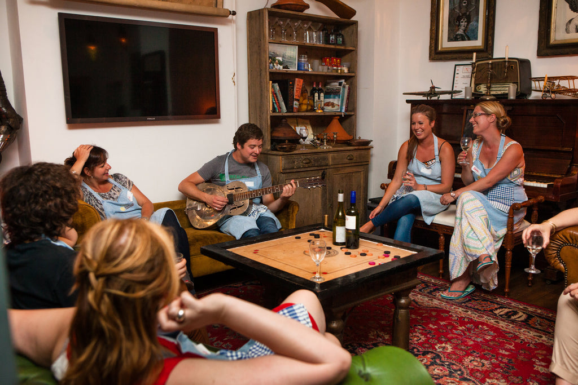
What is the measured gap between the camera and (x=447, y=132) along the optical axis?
4.28 m

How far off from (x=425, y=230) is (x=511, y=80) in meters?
1.43

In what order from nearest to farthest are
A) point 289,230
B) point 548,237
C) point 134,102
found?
1. point 548,237
2. point 289,230
3. point 134,102

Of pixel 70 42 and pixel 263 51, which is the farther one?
pixel 263 51

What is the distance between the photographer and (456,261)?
125 inches

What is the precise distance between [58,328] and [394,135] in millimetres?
4493

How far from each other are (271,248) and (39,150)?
5.94ft

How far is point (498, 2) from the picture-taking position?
427 cm

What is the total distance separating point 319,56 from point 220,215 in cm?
217

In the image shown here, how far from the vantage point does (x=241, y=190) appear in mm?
3459

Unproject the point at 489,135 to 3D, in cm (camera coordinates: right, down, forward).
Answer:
(138, -39, 333)

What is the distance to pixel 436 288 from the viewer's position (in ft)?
10.9

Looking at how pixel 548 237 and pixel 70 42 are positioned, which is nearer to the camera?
pixel 548 237

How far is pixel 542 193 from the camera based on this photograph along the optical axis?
3.42 metres

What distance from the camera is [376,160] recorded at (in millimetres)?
5023

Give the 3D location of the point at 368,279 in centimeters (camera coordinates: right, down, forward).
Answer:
(34, 38, 208)

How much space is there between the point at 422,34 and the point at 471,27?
1.80 feet

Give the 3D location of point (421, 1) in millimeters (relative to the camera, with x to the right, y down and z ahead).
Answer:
(1327, -1910, 4809)

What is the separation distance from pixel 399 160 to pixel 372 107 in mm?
1182

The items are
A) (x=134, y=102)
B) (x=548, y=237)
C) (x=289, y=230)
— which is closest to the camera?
(x=548, y=237)

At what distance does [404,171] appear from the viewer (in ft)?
12.6

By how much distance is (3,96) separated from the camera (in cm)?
301

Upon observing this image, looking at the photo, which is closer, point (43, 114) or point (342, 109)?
point (43, 114)
